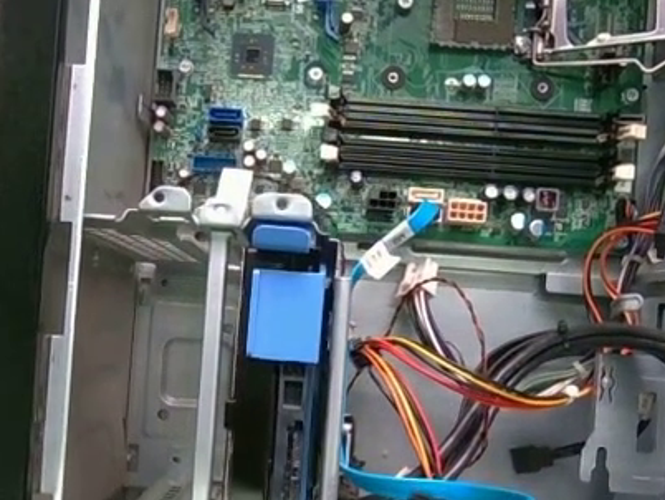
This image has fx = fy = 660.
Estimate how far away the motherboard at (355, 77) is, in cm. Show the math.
True size ~ 24.2 cm
Edge pixels: (157, 71), (642, 86)
Apparent size = sqrt((642 - 157)**2 + (86 - 71)**2) = 485 px
Depth = focal length * true size / apparent size = 660 * 24.2 / 485 = 32.9 cm
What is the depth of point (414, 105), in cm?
32.4
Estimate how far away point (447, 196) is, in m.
0.325
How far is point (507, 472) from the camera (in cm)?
34.0
